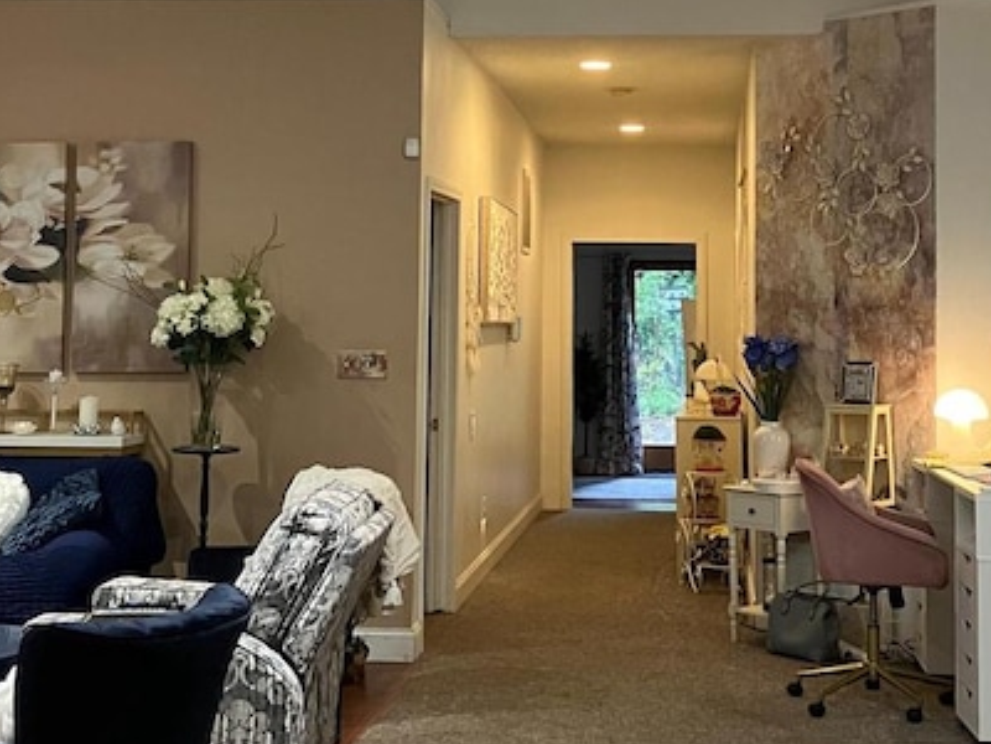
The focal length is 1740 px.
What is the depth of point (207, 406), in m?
7.168
